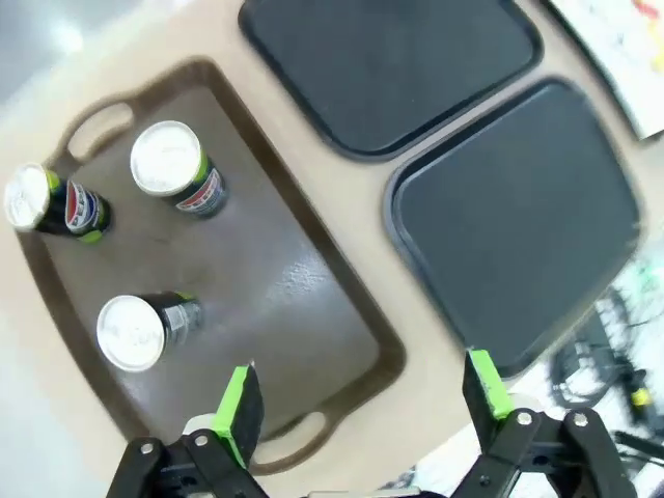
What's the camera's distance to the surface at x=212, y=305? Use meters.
Approx. 0.344 meters

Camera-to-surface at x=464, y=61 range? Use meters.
Approx. 0.381 meters

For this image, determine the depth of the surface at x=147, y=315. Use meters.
Approx. 0.224 meters

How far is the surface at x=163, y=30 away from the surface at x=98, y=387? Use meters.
Approx. 0.400 meters

